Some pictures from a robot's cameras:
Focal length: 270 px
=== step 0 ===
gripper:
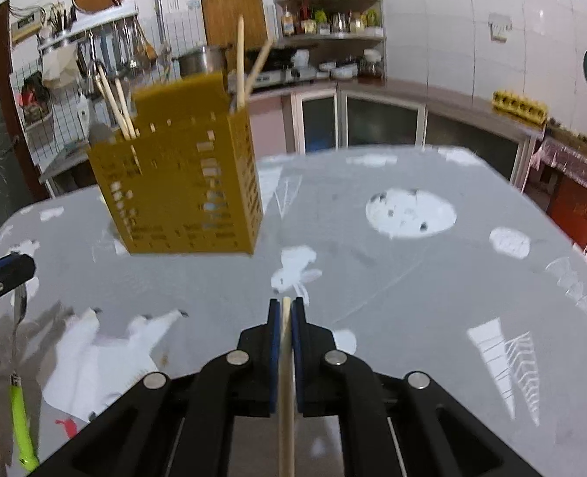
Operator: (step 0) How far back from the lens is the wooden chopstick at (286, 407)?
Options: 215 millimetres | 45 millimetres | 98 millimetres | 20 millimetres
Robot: 98 millimetres
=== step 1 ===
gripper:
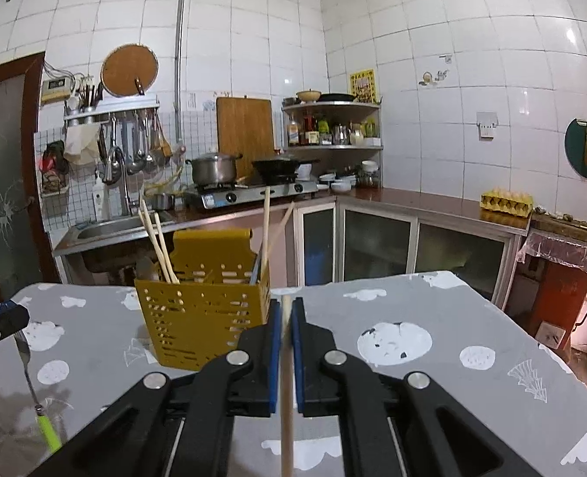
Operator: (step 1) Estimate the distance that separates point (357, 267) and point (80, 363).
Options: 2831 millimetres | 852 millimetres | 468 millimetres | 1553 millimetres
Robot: 1553 millimetres
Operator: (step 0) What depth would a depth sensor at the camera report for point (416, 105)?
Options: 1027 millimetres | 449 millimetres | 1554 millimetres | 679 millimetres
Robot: 1027 millimetres
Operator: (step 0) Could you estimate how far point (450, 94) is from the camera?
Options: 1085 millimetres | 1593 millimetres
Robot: 1085 millimetres
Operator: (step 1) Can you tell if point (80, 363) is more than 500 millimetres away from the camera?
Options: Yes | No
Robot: No
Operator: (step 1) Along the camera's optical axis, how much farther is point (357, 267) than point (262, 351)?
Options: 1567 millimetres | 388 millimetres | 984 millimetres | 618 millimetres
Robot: 1567 millimetres
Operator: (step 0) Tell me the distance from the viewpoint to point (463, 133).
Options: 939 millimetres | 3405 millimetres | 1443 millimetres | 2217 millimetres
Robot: 939 millimetres
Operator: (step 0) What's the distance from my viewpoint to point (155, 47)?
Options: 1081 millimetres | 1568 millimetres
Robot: 1081 millimetres
